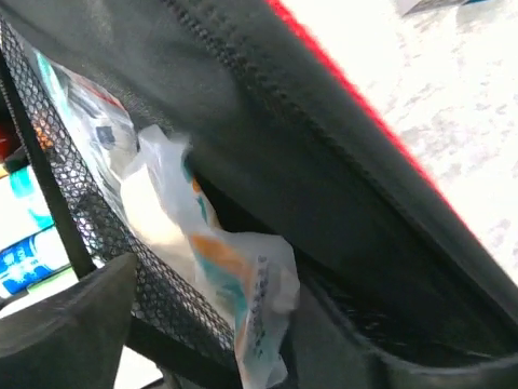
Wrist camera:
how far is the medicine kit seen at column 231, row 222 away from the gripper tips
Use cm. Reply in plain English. Around 3.1 cm to the medicine kit seen at column 231, row 222.
